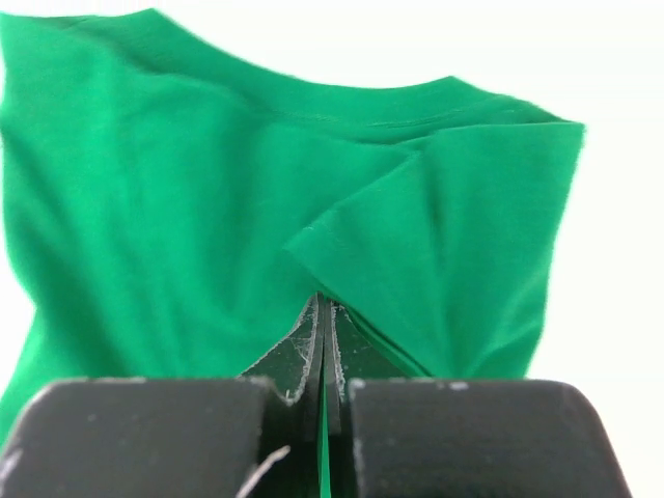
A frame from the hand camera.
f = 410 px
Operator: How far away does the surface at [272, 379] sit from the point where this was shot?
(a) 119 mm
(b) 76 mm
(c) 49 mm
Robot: b
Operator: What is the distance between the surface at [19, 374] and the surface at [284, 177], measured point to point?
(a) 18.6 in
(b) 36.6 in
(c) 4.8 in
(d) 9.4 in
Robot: c
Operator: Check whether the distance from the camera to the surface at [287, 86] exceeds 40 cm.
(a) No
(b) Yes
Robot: a
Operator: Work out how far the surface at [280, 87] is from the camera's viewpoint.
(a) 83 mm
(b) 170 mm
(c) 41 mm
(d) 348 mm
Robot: b
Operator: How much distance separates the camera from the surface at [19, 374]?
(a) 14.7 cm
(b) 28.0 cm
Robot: a
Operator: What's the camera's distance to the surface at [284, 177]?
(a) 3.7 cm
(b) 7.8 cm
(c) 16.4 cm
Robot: c
